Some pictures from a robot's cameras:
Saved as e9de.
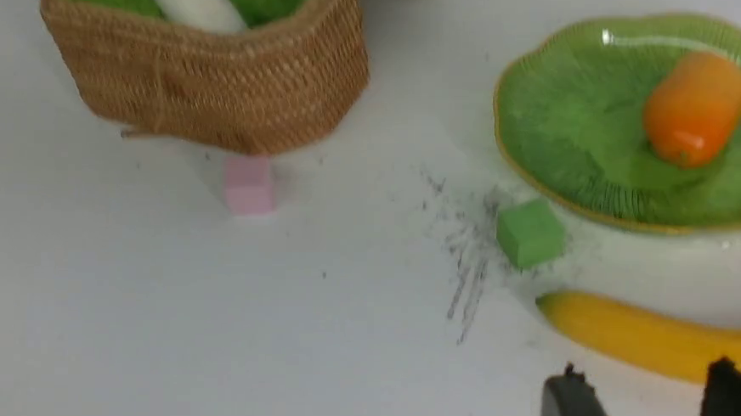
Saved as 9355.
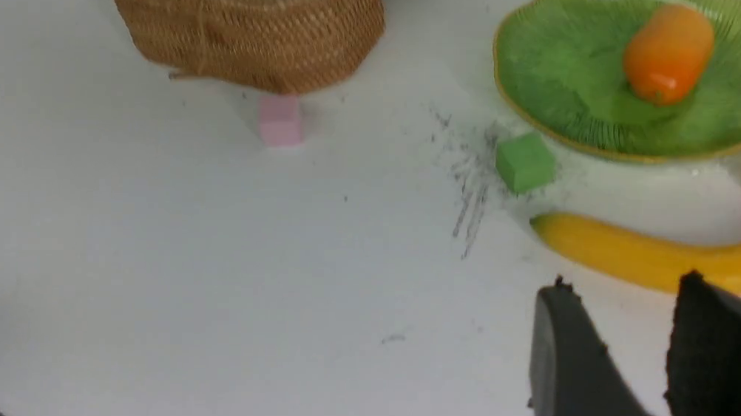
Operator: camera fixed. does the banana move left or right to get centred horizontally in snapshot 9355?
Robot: left
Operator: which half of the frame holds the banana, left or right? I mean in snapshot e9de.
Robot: right
